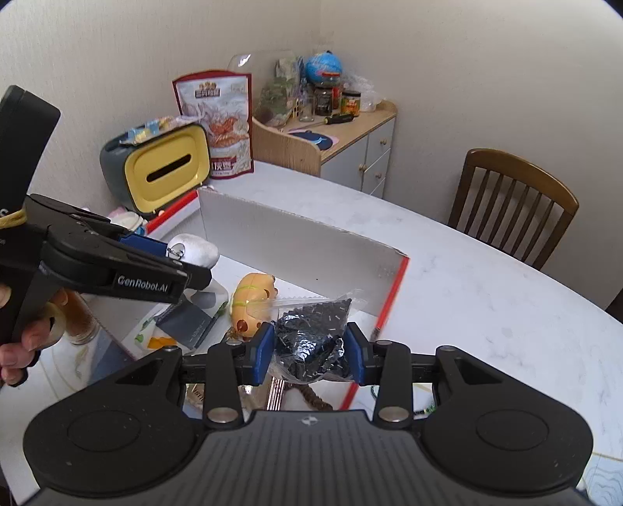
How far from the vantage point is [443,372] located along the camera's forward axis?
0.073 meters

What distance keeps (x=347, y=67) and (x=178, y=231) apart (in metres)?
0.979

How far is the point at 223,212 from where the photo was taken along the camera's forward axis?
0.360 meters

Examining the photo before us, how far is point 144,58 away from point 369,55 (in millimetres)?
790

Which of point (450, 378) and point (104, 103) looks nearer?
point (450, 378)

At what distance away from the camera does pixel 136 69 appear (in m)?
0.444

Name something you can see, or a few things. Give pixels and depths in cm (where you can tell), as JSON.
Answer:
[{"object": "yellow toy", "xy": [251, 306]}, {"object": "dark grey packet", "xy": [191, 321], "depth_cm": 29.1}]

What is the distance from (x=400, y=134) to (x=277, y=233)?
2.965 feet

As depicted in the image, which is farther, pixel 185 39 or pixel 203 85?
pixel 185 39

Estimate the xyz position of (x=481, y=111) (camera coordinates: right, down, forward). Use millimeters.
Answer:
(602, -516, 784)

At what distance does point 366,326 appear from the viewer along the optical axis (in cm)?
33.6

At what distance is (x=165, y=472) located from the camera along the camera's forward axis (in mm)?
36

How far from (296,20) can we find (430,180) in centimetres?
79.3

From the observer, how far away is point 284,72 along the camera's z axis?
27.24 inches

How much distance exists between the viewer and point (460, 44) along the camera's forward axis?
2.212 ft

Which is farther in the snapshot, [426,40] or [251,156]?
[426,40]

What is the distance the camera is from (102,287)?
4.22 inches

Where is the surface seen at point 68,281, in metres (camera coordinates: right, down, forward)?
(-0.102, 0.009, 0.093)
